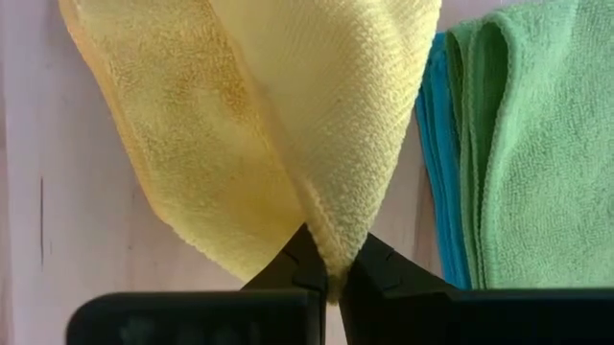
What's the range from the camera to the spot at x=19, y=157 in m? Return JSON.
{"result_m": 0.123}
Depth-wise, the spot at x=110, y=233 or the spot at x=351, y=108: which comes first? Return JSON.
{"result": "spot at x=351, y=108"}
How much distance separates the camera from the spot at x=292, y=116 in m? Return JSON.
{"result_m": 0.086}
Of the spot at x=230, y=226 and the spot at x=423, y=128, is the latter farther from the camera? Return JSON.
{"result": true}
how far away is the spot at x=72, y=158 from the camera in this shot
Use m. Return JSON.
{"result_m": 0.126}
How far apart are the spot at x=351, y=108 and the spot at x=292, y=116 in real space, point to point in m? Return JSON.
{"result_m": 0.017}
